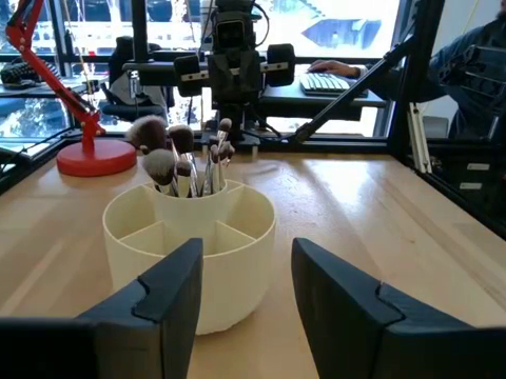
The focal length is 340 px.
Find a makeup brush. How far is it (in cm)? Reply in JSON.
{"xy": [158, 161], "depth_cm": 26.5}
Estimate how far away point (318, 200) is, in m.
0.547
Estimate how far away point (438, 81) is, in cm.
74.5
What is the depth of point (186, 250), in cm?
9.0
